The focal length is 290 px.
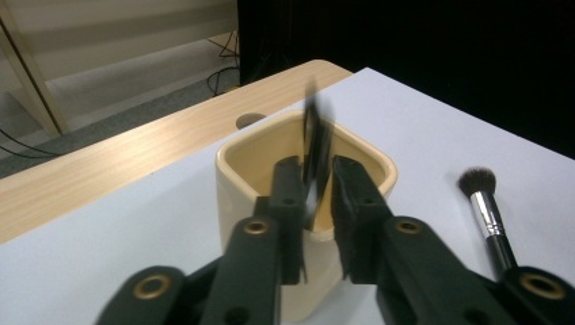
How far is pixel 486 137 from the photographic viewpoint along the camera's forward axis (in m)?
0.400

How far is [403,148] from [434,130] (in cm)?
7.3

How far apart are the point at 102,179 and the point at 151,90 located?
143.2cm

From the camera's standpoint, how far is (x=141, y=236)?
0.760 feet

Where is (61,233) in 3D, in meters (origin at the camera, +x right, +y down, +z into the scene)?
(-0.174, 0.055, 0.224)

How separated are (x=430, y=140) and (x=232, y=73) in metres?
1.651

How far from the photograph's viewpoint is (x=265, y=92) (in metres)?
0.455

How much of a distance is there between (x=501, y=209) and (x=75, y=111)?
5.241 ft

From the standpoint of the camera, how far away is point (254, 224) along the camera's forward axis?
0.245 ft

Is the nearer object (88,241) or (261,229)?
(261,229)

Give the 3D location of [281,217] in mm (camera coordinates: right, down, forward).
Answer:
(-1, 15, 79)

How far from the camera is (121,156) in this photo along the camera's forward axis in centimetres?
31.8

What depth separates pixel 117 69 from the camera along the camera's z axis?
155.7 centimetres

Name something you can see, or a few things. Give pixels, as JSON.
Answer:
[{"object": "square cream ceramic cup", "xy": [244, 179]}]

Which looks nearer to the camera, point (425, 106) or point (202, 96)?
point (425, 106)

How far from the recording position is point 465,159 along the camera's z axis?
0.359 metres

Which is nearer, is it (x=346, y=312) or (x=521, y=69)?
(x=346, y=312)

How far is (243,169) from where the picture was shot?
0.181 m
